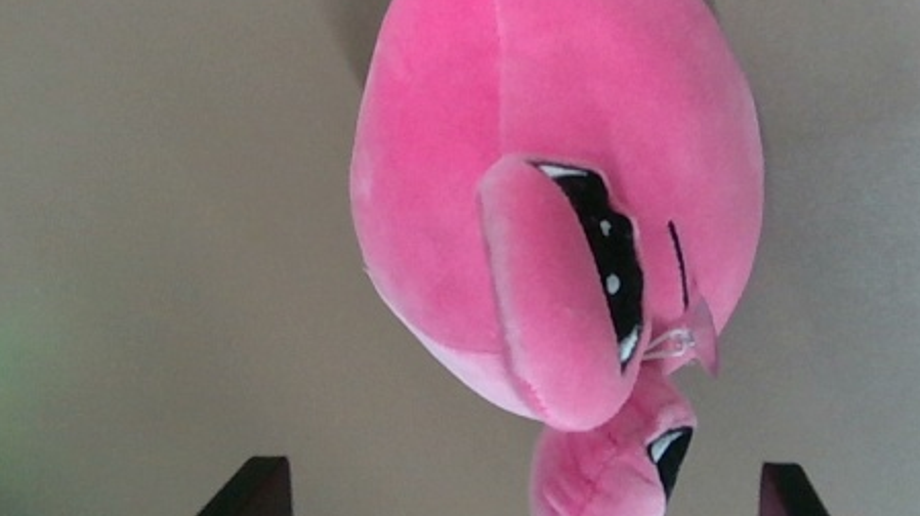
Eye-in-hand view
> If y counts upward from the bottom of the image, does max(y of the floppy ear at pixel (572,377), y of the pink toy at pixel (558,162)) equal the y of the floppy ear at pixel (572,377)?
No
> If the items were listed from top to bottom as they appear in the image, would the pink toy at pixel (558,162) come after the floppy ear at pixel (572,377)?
No
